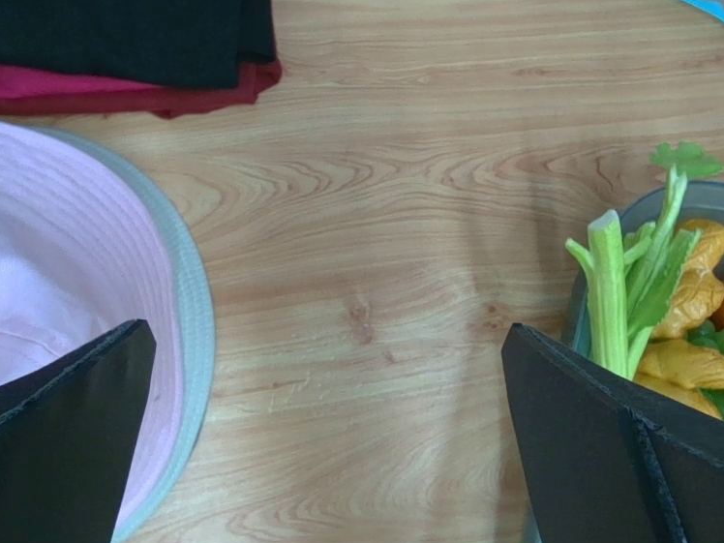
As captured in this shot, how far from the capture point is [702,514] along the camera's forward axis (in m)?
0.07

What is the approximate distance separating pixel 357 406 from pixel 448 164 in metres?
0.17

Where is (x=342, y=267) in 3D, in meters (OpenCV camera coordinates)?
(-0.014, -0.003, 0.416)

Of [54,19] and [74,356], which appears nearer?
[74,356]

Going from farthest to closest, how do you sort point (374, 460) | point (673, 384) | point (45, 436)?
point (374, 460) → point (673, 384) → point (45, 436)

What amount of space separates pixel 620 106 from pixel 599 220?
0.17 meters

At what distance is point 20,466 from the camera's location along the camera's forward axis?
84 mm

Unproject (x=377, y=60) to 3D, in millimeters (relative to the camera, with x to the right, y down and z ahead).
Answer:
(10, -145, 430)

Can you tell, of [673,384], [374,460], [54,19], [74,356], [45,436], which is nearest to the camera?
[45,436]

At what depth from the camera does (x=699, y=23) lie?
48.1 centimetres

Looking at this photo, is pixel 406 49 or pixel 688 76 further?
pixel 688 76

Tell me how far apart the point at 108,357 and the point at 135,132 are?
31.2cm

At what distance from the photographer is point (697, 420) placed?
9.3 cm

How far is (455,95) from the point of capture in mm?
439

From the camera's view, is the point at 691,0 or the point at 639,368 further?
the point at 691,0

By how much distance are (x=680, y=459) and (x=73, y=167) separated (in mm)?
312

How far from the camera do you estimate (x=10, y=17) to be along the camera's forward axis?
343 millimetres

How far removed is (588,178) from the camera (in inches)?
17.93

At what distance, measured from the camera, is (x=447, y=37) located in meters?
0.44

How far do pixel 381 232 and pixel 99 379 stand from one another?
31.9 cm

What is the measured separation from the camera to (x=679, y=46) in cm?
47.7

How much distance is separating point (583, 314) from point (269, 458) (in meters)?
0.21

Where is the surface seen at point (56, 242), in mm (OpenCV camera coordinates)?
(-142, -14, 285)
